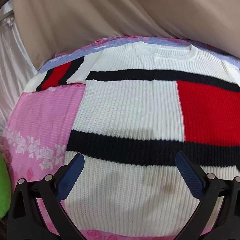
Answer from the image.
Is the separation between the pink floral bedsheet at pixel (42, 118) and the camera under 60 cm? yes
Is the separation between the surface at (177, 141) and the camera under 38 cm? yes
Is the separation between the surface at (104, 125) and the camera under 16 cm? no
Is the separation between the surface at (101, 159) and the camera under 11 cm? no
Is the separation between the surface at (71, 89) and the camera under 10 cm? no
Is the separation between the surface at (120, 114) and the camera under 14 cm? no
